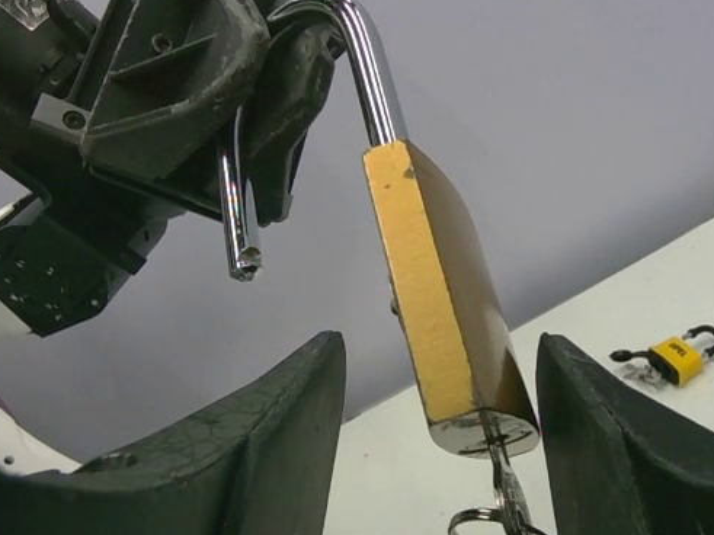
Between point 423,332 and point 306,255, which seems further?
point 306,255

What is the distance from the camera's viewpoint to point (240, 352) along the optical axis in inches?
31.17

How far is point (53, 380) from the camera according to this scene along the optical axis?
75.8cm

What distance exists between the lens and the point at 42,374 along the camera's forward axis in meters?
0.75

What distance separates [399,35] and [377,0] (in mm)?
41

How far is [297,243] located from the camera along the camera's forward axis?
0.74 metres

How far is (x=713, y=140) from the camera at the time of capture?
0.80 m

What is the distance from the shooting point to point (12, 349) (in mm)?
734

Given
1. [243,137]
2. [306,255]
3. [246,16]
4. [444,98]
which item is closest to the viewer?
[246,16]

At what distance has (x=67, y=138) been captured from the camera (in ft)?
0.66

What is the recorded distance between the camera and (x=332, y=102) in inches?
26.86

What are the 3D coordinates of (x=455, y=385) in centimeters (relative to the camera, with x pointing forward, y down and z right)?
(9.5, 1.8, 1.5)

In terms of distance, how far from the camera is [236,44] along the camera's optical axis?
0.14m

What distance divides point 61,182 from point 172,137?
158 millimetres

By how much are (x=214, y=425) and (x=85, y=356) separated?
72.1 cm

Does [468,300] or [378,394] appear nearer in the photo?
[468,300]

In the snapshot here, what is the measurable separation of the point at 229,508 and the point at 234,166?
11.3 centimetres

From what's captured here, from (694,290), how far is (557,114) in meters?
0.27

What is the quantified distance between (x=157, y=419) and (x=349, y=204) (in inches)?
13.94

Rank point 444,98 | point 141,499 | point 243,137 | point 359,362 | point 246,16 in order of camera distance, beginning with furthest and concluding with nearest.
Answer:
point 359,362 → point 444,98 → point 243,137 → point 246,16 → point 141,499

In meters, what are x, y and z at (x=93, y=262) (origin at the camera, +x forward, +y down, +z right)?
(0.323, -0.002, -0.124)

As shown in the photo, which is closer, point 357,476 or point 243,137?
point 243,137

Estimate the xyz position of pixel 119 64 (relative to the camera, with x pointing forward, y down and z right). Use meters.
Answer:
(0.198, -0.060, -0.069)
